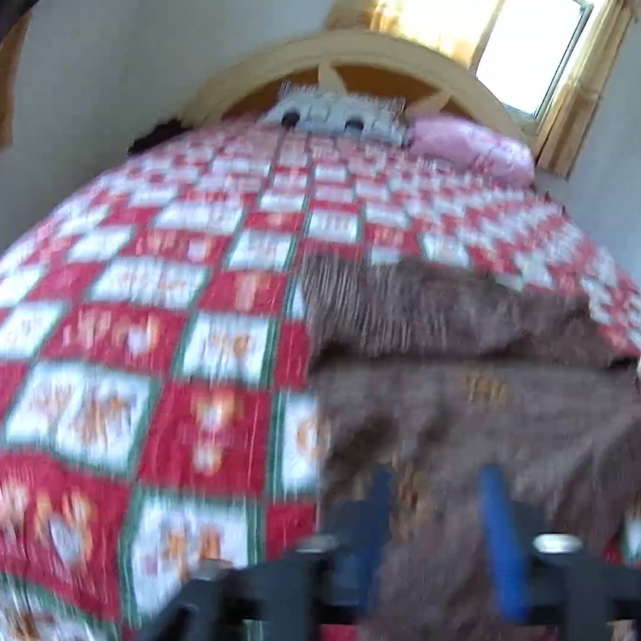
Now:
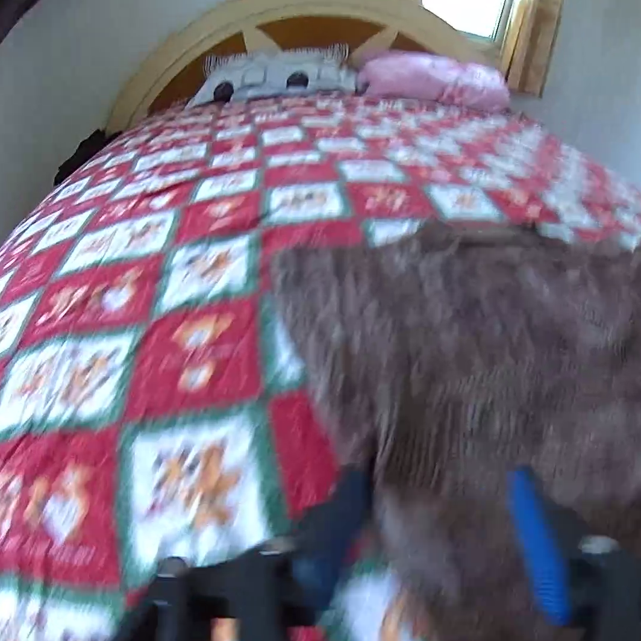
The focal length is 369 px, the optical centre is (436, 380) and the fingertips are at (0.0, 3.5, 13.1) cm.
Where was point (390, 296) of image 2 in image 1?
[366, 291]
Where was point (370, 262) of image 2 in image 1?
[360, 271]
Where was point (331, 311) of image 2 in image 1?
[329, 289]
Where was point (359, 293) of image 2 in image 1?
[348, 283]
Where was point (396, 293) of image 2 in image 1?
[370, 290]
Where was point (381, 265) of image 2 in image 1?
[366, 276]
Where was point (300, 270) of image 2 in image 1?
[318, 265]
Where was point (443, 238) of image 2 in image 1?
[415, 268]
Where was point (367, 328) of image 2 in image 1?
[345, 300]
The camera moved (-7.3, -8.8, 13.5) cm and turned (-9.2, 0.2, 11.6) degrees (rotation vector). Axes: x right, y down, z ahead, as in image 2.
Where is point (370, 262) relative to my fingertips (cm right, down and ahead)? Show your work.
Same point in image 1: (360, 271)
Lens distortion: too large to triangulate
Depth ≈ 25.8 cm
Right of the camera ≈ -4.8 cm
Down from the camera ≈ -8.6 cm
Offset = (right, down, depth) − fingertips = (-4.8, -8.6, 25.8) − (0.0, 3.5, 13.1) = (-4.8, -12.1, 12.7) cm
Would the fingertips close on that exact spot? no
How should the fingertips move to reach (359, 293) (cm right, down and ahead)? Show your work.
Same point in image 1: (348, 283)
Lens distortion: small
Without the rotation = (348, 283) rotated by (9.2, -0.2, -11.6) degrees = (317, 238)
Shift in y = 238 − 293 = -55 px
Pixels from centre = 238 − 380 = -142 px
Depth = (focal length × move down − pixels from centre × move ahead) / shift = (369 × (-8.8) − (-142) × 13.5) / (-55) = (-3247.2 − (-1917)) / (-55) = -1330.2 / (-55) = 24.2 cm
Right of the camera ≈ -5.2 cm
Down from the camera ≈ -5.9 cm
Offset = (right, down, depth) − fingertips = (-5.2, -5.9, 24.2) − (0.0, 3.5, 13.1) = (-5.2, -9.4, 11.1) cm
Would the fingertips close on that exact spot? no
